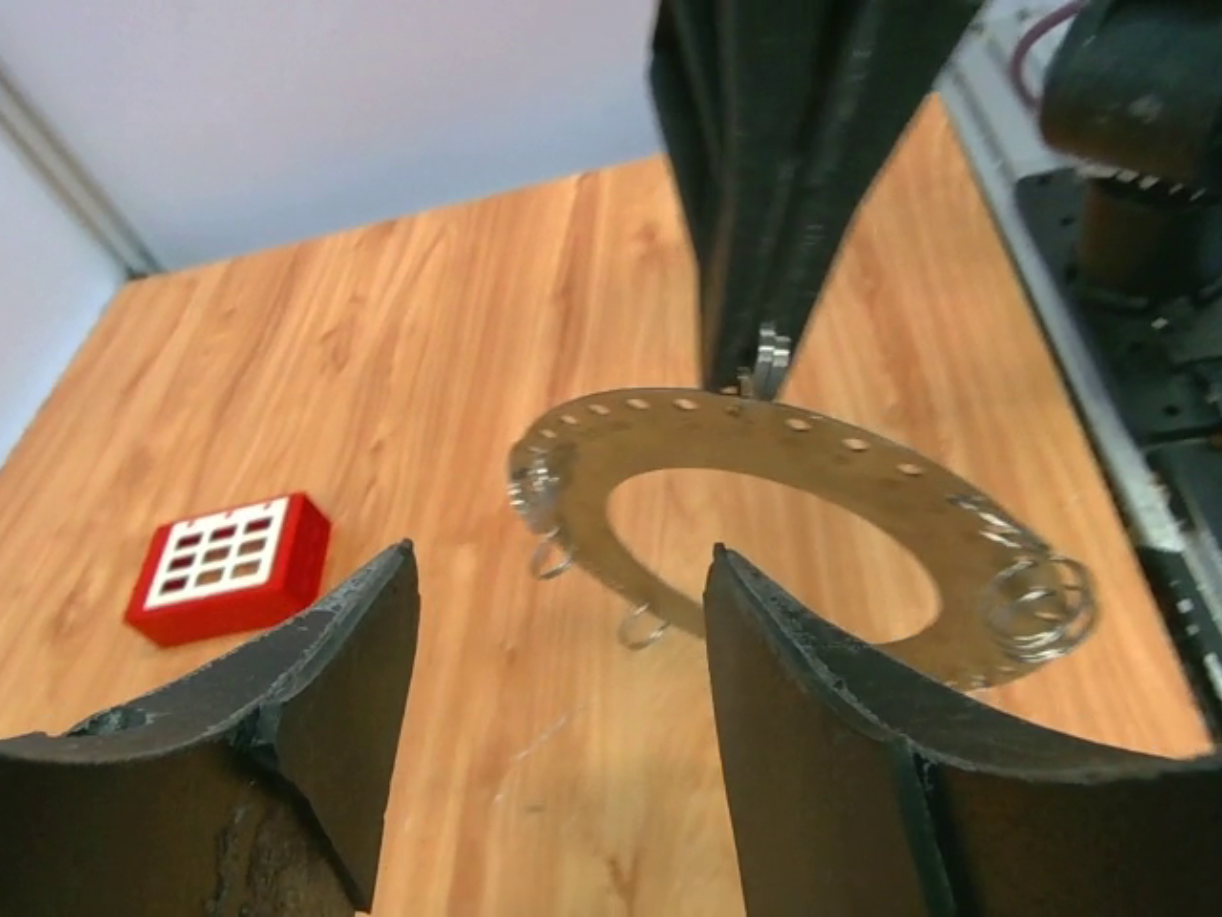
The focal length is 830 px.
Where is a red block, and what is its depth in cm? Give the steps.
Pixel: (231, 572)
Edges: (133, 595), (324, 550)
Size in pixels = √((324 - 133)² + (595 - 550)²) = 196 px
Actual size ≈ 10.3 cm
Distance = focal length · actual size / size in pixels = 830 · 10.3 / 196 = 43.6 cm
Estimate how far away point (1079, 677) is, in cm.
30.1
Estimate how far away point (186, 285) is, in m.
0.725
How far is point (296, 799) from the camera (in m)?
0.079
